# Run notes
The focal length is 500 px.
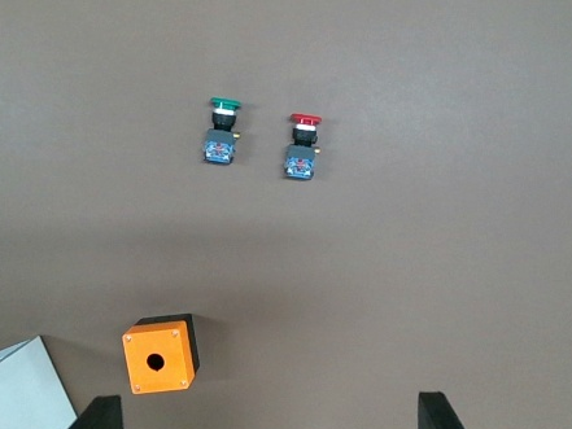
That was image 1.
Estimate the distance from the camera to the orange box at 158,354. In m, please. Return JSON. {"result_m": 0.617}
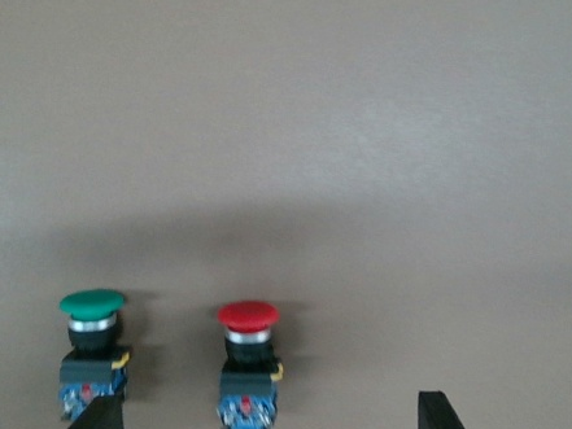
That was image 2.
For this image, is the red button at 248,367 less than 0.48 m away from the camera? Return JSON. {"result": true}
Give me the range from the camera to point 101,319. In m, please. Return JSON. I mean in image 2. {"result_m": 0.322}
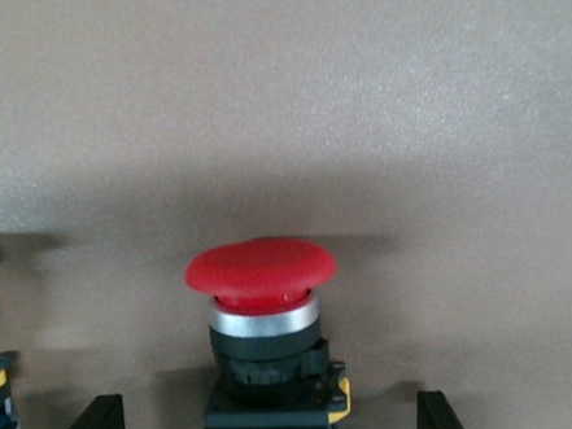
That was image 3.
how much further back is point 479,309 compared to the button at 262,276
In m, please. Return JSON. {"result_m": 0.022}
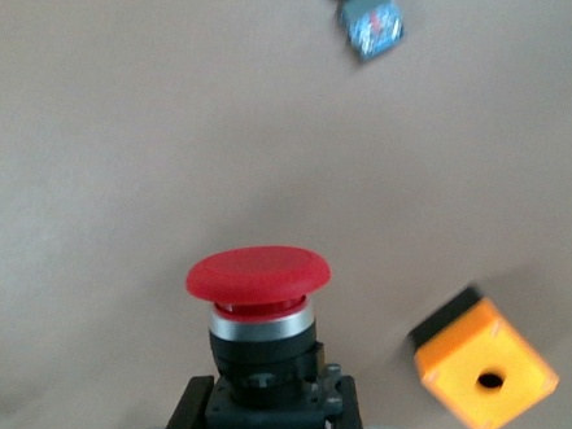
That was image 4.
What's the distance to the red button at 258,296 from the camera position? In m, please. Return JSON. {"result_m": 0.129}
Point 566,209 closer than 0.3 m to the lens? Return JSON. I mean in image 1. {"result": false}
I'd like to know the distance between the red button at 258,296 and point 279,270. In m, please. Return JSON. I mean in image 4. {"result_m": 0.011}
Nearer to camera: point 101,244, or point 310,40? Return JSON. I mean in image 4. {"result": "point 310,40"}
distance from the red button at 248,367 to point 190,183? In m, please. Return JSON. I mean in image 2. {"result_m": 0.125}
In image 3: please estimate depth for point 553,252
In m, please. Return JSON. {"result_m": 0.145}
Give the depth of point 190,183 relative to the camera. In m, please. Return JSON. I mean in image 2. {"result_m": 0.335}
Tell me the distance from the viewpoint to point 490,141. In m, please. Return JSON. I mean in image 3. {"result_m": 0.142}
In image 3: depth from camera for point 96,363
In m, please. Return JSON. {"result_m": 0.160}
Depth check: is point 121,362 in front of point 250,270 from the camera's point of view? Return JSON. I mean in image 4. {"result": false}
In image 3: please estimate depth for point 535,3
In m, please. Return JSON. {"result_m": 0.137}
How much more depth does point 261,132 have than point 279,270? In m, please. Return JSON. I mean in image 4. {"result_m": 0.250}
